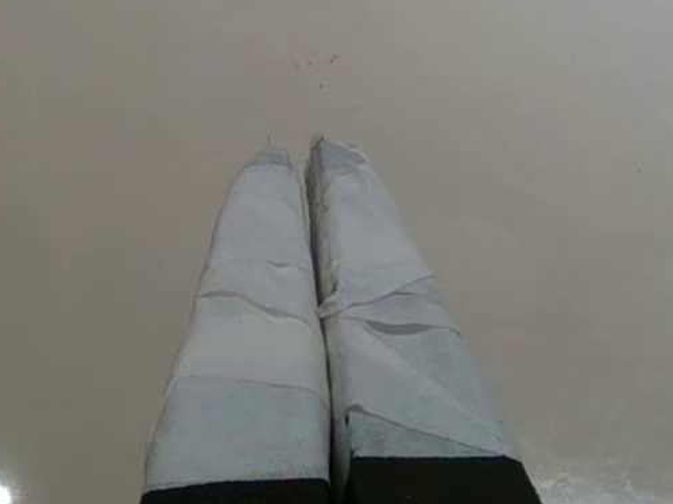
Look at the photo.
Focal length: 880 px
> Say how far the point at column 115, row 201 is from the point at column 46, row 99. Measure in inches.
2.1 in
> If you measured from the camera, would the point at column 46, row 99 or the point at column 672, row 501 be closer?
The point at column 672, row 501
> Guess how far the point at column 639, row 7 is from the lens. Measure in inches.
13.6 in
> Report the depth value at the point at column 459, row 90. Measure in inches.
12.3 in
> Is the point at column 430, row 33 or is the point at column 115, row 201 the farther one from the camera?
The point at column 430, row 33
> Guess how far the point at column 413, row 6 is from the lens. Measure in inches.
13.2 in
